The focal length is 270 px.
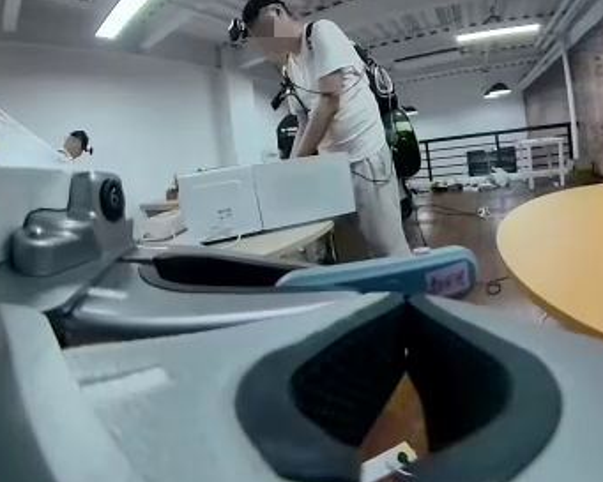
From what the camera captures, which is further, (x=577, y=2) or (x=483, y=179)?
(x=483, y=179)

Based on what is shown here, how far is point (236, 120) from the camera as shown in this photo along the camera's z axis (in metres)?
4.151

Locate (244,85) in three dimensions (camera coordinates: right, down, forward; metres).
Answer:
(-1.094, -2.462, 4.128)

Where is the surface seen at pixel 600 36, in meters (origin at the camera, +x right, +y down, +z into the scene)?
(3.534, -2.387, 1.193)

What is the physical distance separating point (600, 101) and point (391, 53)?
12.136 feet

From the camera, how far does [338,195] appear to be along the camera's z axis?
1.058m

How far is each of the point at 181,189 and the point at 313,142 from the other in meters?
0.543

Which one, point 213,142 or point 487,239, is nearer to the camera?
point 487,239

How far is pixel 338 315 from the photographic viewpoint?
0.098m

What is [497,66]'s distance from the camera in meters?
3.049

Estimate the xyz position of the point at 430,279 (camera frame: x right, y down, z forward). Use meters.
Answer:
(0.062, 0.022, 0.125)

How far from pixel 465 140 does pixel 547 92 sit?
1811mm

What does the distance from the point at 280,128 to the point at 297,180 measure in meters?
1.481

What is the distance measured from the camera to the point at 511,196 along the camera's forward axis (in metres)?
2.902

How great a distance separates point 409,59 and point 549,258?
4.959 metres

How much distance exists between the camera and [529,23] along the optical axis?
1770 millimetres

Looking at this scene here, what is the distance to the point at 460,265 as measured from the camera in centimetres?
12.5

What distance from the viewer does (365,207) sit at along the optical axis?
3.635 feet

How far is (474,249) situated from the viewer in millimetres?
2011

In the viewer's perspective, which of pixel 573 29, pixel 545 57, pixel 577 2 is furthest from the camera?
pixel 545 57

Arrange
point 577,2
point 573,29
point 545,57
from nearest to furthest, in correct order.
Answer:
point 577,2, point 573,29, point 545,57

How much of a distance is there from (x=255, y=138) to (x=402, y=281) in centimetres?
482.2
